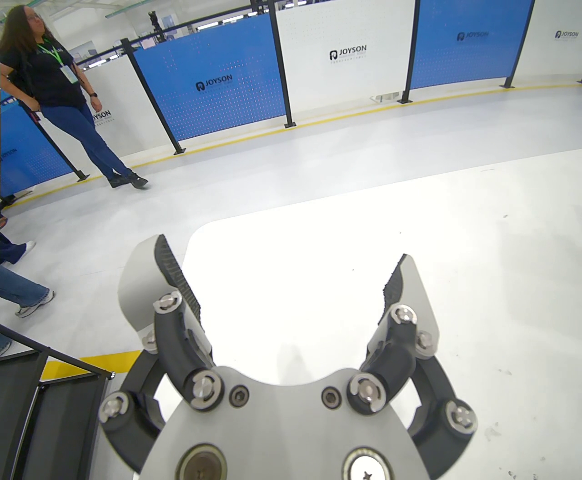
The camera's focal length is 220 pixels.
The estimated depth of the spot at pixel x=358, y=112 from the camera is 2.65m.
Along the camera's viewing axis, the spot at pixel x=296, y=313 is 0.29m out.
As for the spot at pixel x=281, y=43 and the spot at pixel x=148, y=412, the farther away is the spot at pixel x=281, y=43.
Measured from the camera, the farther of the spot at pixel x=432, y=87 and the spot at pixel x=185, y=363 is the spot at pixel x=432, y=87.
